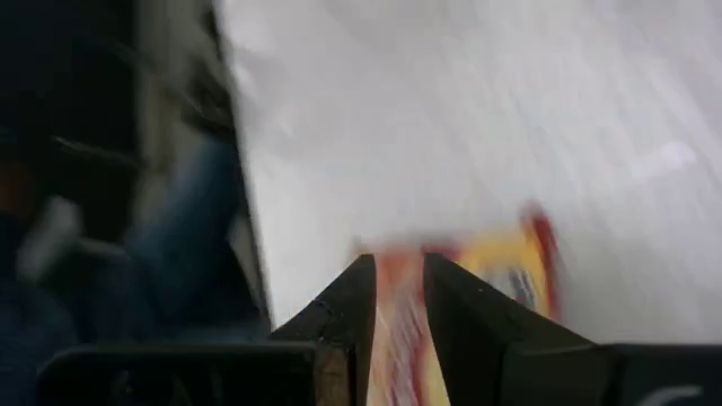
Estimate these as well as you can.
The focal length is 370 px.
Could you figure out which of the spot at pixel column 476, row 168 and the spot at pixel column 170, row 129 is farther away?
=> the spot at pixel column 170, row 129
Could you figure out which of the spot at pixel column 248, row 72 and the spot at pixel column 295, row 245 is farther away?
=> the spot at pixel column 248, row 72
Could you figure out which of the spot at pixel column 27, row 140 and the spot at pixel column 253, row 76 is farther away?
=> the spot at pixel column 27, row 140
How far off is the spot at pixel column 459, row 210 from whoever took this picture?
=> 8.1 in
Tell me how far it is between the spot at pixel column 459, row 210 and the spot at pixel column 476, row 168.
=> 1.0 in
